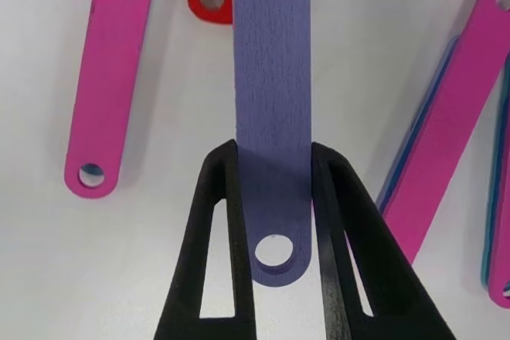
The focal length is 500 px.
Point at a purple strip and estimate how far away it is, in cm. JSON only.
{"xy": [272, 99], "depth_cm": 12.0}
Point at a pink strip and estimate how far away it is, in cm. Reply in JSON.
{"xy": [113, 52], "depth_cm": 18.0}
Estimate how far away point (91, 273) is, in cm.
20.4
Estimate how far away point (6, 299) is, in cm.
20.2
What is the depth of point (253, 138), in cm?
12.3
